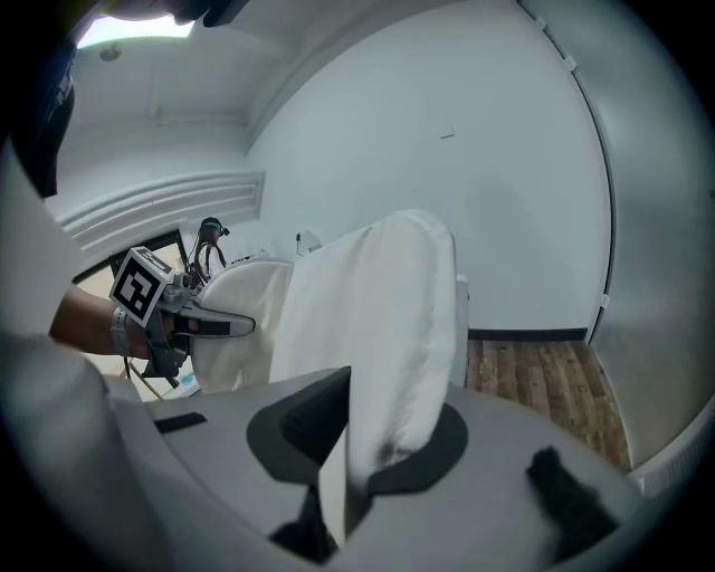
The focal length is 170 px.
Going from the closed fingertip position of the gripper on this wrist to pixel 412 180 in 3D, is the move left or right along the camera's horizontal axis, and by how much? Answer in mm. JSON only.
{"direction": "right", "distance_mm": 369}

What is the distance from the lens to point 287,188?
1663 mm

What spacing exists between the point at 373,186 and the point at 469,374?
1494mm

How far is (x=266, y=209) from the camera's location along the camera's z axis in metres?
2.047

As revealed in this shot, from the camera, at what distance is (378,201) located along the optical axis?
1191 mm

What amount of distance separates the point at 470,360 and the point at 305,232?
178.0cm

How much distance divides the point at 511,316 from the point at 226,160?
3.639 meters

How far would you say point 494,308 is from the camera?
1.011 meters

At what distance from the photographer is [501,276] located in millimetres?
910

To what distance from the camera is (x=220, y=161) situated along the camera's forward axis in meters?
1.632

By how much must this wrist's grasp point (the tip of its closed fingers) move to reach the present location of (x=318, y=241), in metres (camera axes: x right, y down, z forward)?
(-0.408, -0.500, 1.597)

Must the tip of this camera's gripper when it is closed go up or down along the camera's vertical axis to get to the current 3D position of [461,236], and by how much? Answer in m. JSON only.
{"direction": "up", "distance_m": 0.365}

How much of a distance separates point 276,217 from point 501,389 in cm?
272.2

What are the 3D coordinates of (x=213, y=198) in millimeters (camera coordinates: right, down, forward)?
(-1912, -1142, 1672)

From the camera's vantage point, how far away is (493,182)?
28.79 inches

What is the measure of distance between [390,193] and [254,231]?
2119 mm

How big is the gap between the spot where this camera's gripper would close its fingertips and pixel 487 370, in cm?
126.3

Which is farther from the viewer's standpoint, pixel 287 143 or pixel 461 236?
pixel 287 143

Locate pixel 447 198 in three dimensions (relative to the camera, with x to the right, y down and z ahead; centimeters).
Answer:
(55.9, -54.4, 92.2)

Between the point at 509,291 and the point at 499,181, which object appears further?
the point at 509,291

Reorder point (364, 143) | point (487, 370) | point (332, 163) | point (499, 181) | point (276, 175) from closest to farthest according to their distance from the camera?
point (499, 181)
point (487, 370)
point (364, 143)
point (332, 163)
point (276, 175)

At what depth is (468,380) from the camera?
880 millimetres

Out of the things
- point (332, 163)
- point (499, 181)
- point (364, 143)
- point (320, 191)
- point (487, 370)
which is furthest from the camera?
point (320, 191)

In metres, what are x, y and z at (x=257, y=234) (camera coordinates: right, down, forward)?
(-1.525, -0.764, 2.264)

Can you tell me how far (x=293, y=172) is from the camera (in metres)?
1.532

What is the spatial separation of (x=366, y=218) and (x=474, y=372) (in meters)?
1.372

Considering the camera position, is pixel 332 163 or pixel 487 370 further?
pixel 332 163
